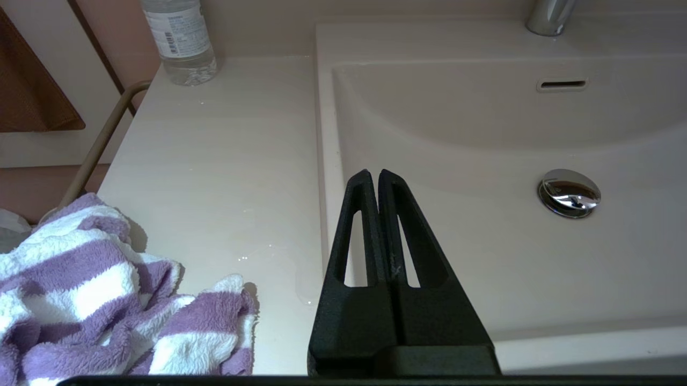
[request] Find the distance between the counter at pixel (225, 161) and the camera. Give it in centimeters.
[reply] 35.9 cm.
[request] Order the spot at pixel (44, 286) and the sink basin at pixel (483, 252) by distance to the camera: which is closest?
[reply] The spot at pixel (44, 286).
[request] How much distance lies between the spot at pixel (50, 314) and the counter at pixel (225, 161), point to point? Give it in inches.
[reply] 7.8 in.
